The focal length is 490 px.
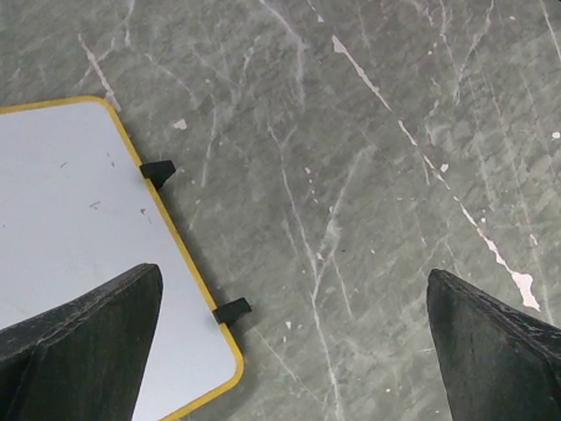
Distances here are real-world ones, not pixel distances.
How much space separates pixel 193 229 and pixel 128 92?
0.162 m

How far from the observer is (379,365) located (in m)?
0.414

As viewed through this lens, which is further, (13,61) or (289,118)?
(13,61)

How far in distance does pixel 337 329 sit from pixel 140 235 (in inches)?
7.44

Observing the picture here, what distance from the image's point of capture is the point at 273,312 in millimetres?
433

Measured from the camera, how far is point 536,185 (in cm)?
44.0

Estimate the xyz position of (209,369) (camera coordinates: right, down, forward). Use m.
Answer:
(-0.056, 0.126, 0.384)

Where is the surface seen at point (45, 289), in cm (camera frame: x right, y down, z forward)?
(-17.6, 5.9, 36.6)

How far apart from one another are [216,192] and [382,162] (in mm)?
160

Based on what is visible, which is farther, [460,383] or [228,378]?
[228,378]

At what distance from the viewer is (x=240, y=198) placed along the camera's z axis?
46.2cm

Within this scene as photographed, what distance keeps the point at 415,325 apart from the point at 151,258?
23.5cm

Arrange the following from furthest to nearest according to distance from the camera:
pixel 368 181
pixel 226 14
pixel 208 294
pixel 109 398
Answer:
pixel 226 14 → pixel 368 181 → pixel 208 294 → pixel 109 398

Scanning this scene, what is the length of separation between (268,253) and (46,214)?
0.616 ft

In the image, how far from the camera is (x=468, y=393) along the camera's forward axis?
110mm

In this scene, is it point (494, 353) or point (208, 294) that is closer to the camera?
point (494, 353)

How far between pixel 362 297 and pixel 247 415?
0.142 m

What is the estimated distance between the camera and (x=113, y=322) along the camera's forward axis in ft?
0.373

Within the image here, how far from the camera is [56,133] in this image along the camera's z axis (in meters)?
0.433

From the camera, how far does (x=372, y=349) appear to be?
418 mm

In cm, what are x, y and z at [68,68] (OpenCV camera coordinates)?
(-22.0, -14.8, 51.2)

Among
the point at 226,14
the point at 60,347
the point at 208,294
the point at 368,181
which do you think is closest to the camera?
the point at 60,347

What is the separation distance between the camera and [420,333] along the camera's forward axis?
418 millimetres
